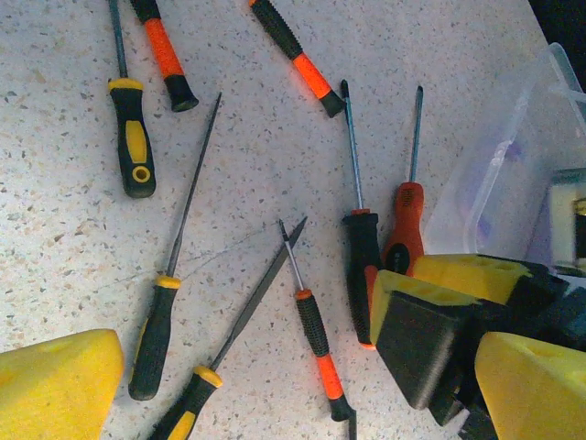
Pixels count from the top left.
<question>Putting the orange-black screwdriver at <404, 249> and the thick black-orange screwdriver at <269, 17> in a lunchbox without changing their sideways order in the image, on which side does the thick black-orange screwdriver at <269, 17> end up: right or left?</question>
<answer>Left</answer>
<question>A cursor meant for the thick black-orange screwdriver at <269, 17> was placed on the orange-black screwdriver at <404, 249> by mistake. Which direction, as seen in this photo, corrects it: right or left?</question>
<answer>Left</answer>
